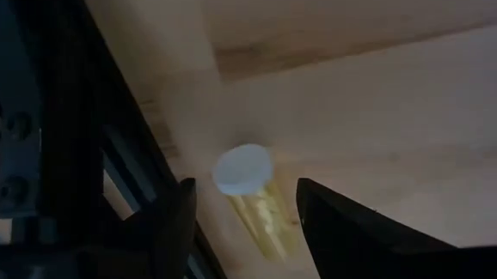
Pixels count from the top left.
> Determine whether the small yellow vial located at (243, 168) is within 4.9 cm of the end-effector fingertips.
Yes.
